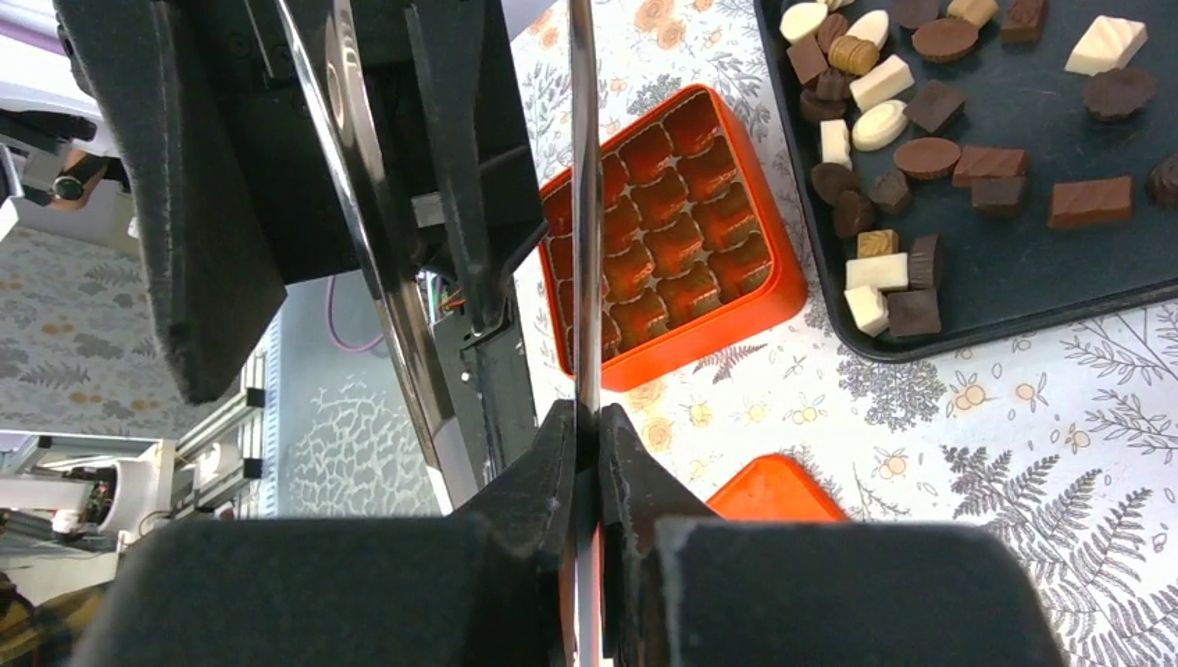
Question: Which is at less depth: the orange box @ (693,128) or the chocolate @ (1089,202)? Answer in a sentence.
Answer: Looking at the orange box @ (693,128) and the chocolate @ (1089,202), what sits nearer the lens is the chocolate.

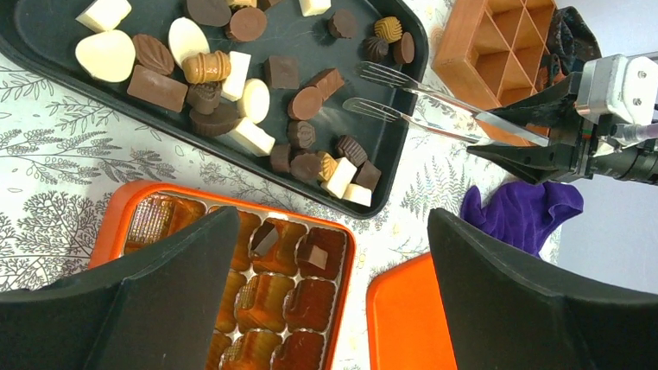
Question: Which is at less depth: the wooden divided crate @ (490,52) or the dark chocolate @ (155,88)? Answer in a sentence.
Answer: Looking at the wooden divided crate @ (490,52) and the dark chocolate @ (155,88), what sits nearer the lens is the dark chocolate.

